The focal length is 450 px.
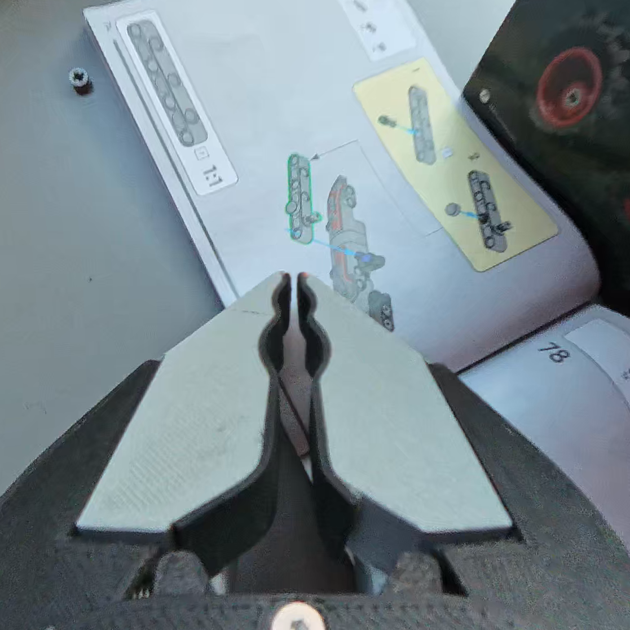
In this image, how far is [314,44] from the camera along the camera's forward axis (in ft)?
0.63

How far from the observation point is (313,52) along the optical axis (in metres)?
0.19

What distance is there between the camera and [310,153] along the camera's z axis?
0.586ft

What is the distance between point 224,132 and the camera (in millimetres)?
178

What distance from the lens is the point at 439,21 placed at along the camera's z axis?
0.20 m

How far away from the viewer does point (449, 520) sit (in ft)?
0.22

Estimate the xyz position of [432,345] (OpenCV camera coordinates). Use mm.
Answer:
(40, 11, 160)

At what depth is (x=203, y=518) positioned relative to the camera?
65mm

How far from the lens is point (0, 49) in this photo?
0.598 feet

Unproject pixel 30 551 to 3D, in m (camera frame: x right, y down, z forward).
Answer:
(-0.039, 0.032, 0.059)

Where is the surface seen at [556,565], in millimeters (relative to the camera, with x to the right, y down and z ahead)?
(32, 33, 61)

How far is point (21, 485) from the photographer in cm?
6.7
